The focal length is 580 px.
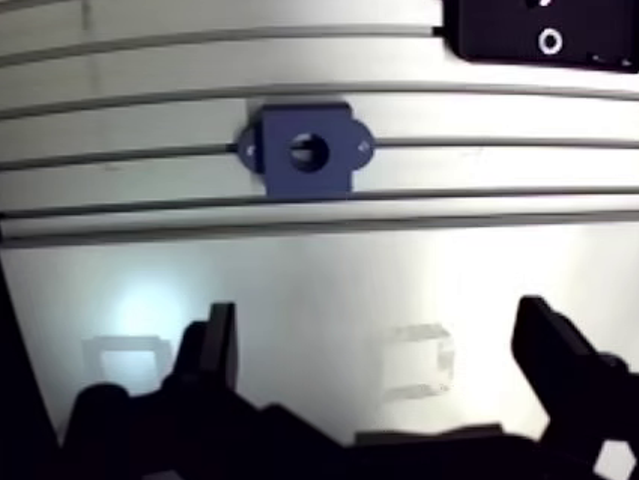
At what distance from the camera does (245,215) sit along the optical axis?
529mm

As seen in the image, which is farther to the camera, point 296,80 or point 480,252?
point 480,252

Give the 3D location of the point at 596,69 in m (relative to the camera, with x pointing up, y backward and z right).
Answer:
(0.157, -0.477, 0.260)

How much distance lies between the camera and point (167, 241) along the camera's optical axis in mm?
519

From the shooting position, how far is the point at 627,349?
2.052ft

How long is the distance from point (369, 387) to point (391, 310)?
0.319 feet

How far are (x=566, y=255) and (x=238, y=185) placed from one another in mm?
339

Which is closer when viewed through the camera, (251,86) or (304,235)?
(251,86)

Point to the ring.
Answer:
[549,39]

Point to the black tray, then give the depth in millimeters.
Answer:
(605, 12), 464 millimeters

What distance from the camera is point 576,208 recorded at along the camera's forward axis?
55.3 centimetres

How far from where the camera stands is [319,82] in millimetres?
482

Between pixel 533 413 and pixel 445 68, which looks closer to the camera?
pixel 445 68

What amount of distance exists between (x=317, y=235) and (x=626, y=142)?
335 millimetres

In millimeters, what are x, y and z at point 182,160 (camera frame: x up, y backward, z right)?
(71, -501, -121)

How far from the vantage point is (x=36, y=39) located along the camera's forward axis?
1.438 feet

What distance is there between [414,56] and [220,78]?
168 mm

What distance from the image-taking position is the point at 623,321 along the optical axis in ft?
1.990

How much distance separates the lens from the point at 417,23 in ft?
1.528
